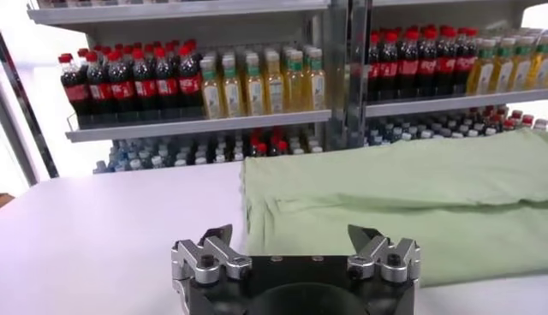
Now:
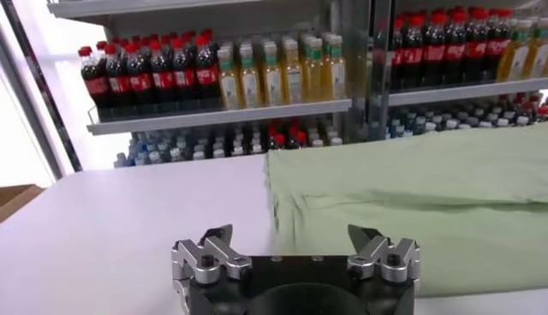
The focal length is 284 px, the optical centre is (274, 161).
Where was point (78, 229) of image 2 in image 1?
[51, 234]
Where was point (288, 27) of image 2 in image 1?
[271, 40]
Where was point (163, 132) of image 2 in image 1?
[145, 140]
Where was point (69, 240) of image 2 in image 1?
[42, 245]
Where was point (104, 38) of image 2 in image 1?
[86, 46]
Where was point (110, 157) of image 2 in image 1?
[89, 165]
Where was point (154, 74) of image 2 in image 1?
[136, 83]
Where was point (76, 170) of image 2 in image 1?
[52, 177]
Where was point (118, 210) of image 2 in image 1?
[94, 215]
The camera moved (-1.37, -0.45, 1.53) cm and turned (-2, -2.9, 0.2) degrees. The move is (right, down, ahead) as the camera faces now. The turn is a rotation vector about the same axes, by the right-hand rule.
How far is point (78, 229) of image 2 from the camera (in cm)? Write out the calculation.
Match in image 1: (51, 234)
Lens distortion: small
Corrected for the turn = (51, 234) rotated by (2, 2.9, -0.2) degrees = (75, 222)
Parallax in y = 222 - 229 = -7 px, too small to triangulate
Estimated depth ≈ 31.8 cm
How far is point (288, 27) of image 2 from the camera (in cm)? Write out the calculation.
Match in image 1: (271, 40)
Lens distortion: small
Corrected for the turn = (271, 40) rotated by (2, 2.9, -0.2) degrees = (285, 28)
Parallax in x = 285 - 288 = -3 px, too small to triangulate
Estimated depth ≈ 118.4 cm
